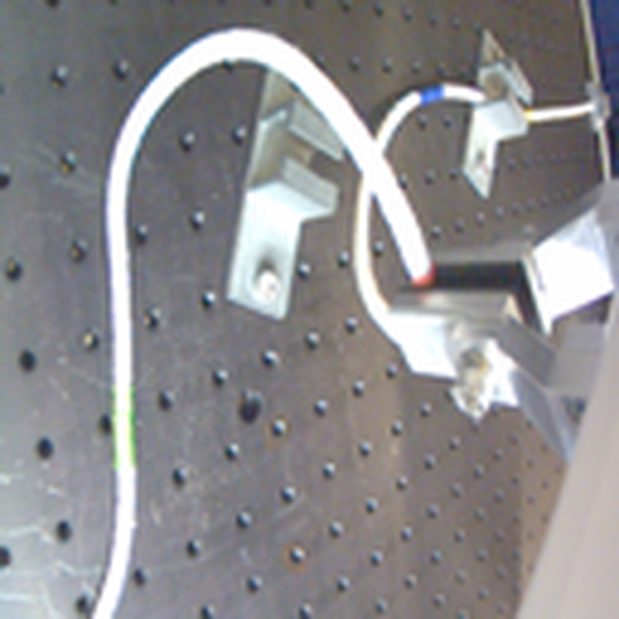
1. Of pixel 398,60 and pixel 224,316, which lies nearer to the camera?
Pixel 224,316, I think.
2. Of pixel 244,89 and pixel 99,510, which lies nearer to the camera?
Pixel 99,510, I think.
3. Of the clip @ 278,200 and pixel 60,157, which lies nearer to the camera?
Pixel 60,157, I think.
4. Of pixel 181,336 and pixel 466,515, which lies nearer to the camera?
Pixel 181,336, I think.
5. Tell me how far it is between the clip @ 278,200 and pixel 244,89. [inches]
Around 1.6 in, point to point.
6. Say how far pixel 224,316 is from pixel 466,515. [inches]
Straight line: 7.9 in.
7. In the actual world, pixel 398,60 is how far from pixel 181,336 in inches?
My estimate is 6.7 in.
